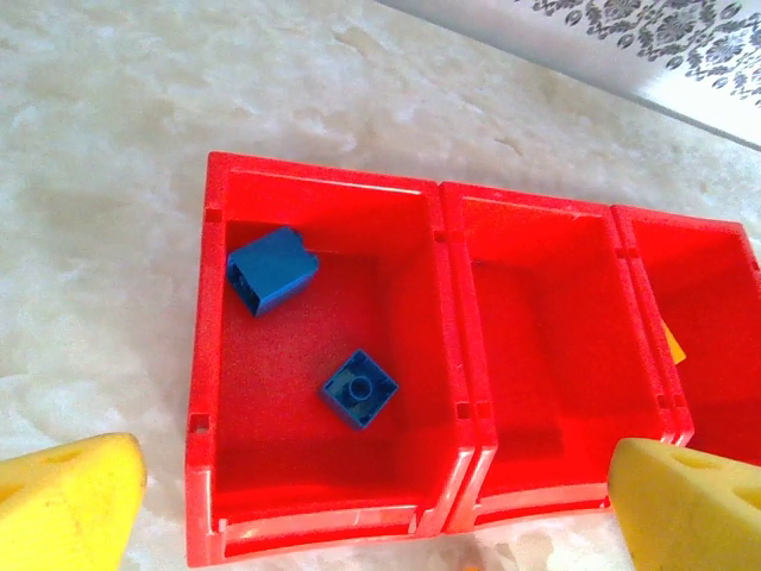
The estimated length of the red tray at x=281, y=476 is 17.8 cm.
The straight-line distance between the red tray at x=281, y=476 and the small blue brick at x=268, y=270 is 11.0 cm.
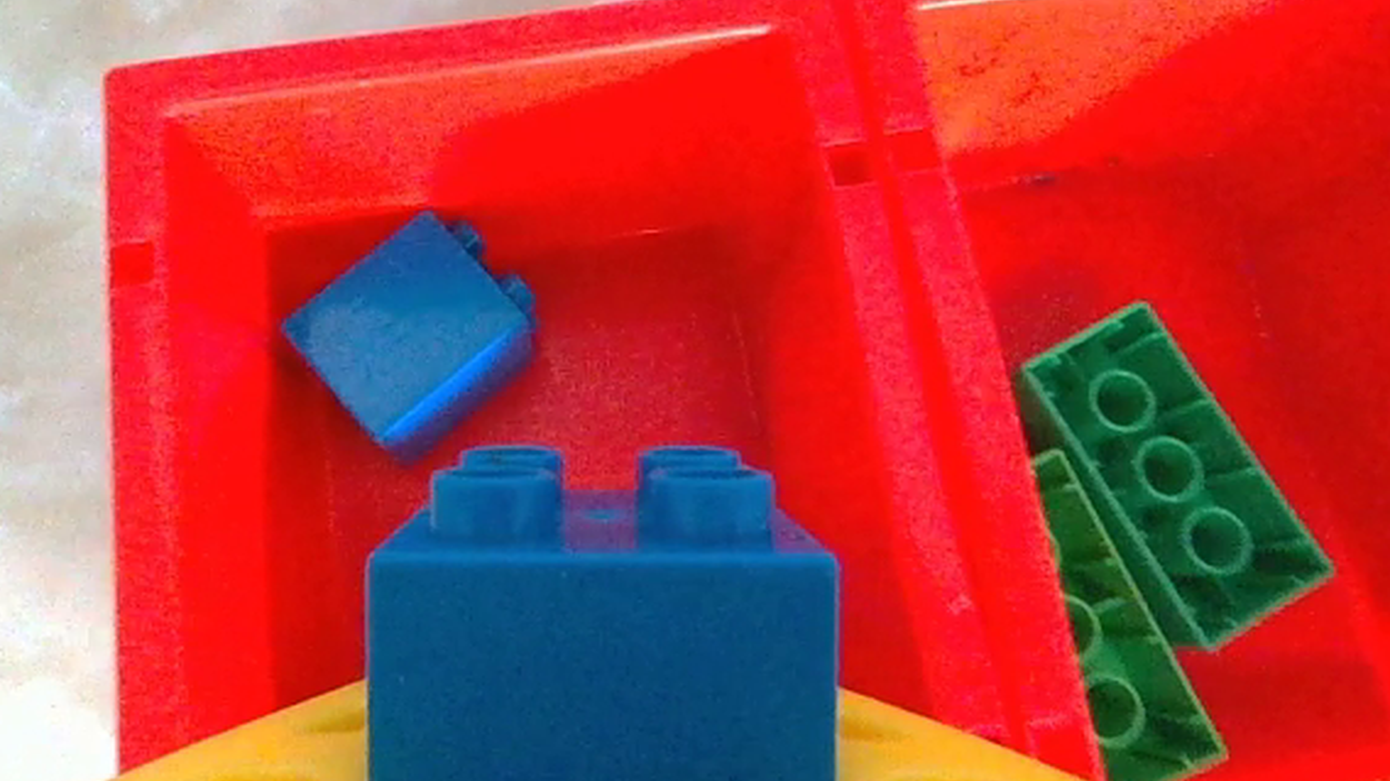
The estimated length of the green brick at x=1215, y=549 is 6.4 cm.
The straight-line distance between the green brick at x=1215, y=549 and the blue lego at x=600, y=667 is 17.9 cm.
